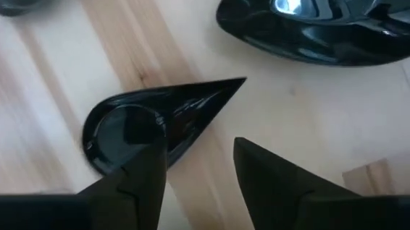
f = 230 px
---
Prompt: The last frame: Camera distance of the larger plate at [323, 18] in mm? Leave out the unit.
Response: 90

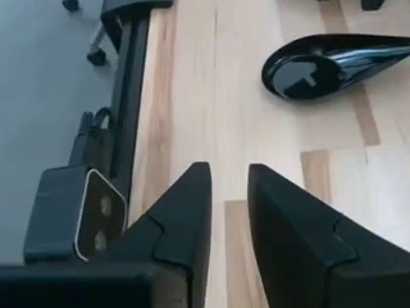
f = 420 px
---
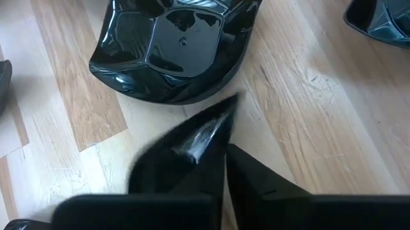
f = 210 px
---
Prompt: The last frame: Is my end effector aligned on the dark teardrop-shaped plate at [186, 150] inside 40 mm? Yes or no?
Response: Yes.

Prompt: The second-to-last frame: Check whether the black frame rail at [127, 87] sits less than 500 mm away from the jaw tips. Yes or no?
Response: Yes.

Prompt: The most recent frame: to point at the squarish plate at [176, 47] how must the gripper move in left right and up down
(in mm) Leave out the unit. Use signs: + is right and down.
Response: [-29, -50]

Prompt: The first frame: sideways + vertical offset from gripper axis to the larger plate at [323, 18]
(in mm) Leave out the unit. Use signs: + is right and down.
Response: [+46, -56]

